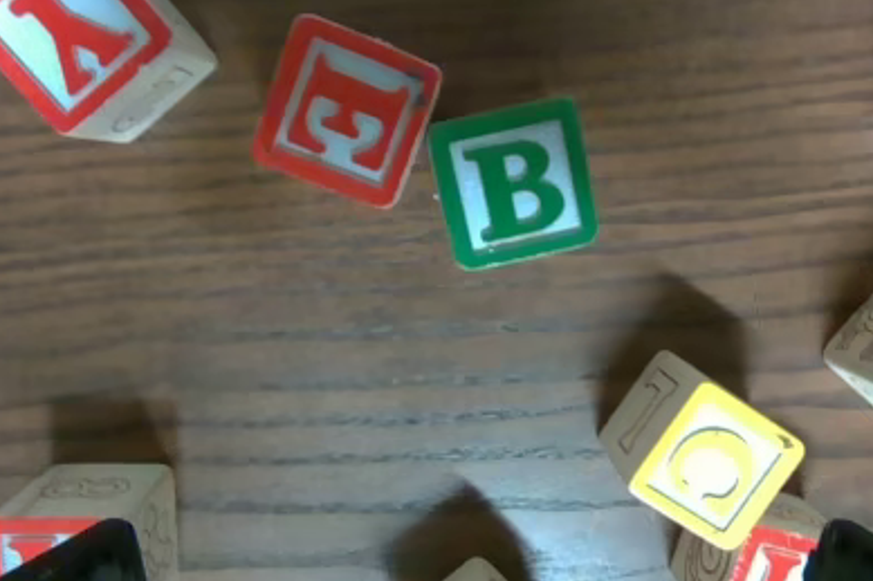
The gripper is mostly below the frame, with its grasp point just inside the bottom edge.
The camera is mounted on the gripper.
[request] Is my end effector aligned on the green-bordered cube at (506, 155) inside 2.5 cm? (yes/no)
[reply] no
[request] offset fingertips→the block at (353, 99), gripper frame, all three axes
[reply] left: 2.2 cm, up: 4.6 cm, forward: 7.4 cm
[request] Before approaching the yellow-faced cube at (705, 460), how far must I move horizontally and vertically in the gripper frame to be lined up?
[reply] right: 5.2 cm, down: 2.8 cm
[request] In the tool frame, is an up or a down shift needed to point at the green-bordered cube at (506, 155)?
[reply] up
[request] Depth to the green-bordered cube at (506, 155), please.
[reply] approx. 14.4 cm
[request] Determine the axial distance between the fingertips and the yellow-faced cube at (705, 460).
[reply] approx. 5.7 cm
